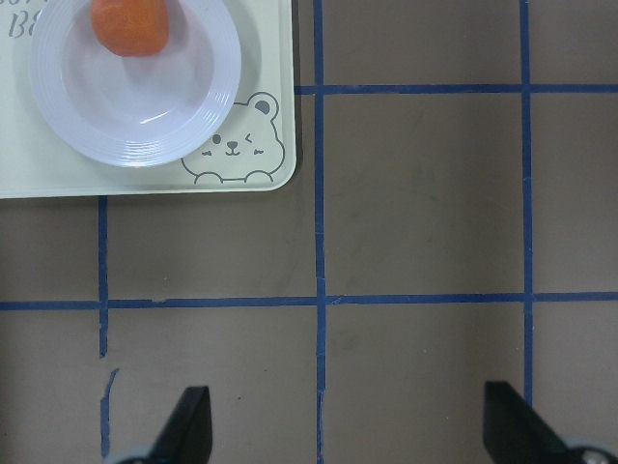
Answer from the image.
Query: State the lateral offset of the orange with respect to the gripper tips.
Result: left 18.7 centimetres
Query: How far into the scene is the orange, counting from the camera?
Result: about 43.5 centimetres
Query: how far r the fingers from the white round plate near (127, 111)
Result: about 44.7 centimetres
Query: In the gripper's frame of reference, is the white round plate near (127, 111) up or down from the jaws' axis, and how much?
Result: up 15.3 centimetres
